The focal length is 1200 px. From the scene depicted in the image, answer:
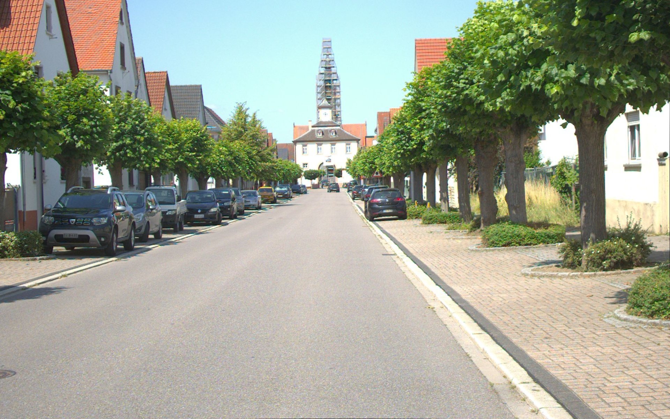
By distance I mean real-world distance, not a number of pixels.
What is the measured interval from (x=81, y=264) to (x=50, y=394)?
16642 mm

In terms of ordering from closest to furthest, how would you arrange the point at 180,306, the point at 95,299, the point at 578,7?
1. the point at 578,7
2. the point at 180,306
3. the point at 95,299

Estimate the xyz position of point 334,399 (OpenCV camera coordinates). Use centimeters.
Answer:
(1, 136, 842)

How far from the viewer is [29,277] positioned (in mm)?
21377

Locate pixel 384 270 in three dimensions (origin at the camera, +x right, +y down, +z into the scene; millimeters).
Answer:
(940, 1173, 21772)

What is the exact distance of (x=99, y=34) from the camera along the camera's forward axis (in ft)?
195

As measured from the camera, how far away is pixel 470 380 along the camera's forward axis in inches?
365

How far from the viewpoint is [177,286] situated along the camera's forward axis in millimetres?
18136

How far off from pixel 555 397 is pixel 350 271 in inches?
509

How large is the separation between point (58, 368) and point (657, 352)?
16.7 ft

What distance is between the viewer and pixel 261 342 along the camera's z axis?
11.4m

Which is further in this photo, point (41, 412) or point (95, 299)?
point (95, 299)

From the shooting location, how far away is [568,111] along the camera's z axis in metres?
18.3

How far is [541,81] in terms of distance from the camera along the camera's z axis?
676 inches

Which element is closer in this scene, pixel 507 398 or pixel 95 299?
pixel 507 398

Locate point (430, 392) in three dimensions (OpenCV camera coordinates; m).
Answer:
(0.71, 1.36, 8.77)

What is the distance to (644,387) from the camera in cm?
849

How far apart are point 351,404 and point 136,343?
11.9 feet

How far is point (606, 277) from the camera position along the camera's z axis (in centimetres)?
1735

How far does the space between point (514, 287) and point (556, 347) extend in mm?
6190

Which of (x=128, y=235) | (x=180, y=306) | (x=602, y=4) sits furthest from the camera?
(x=128, y=235)

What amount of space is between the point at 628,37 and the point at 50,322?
23.3 ft

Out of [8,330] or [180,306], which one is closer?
[8,330]
